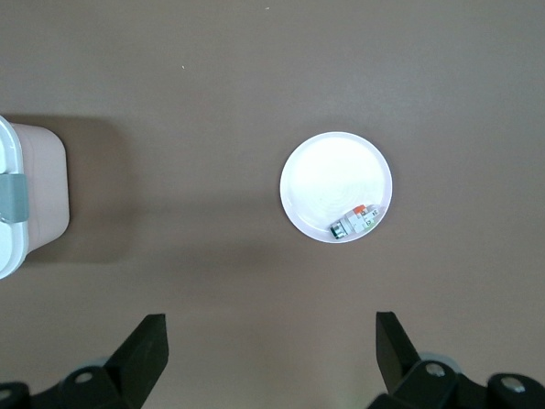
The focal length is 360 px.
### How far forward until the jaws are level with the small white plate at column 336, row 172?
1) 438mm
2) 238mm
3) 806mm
1) 438mm

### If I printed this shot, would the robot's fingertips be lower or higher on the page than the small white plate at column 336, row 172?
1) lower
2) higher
1) lower

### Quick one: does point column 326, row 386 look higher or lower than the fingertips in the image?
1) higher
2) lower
2) lower

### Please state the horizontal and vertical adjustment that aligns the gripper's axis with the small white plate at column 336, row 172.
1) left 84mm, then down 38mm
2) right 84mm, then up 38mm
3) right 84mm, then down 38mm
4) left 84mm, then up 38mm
2) right 84mm, then up 38mm

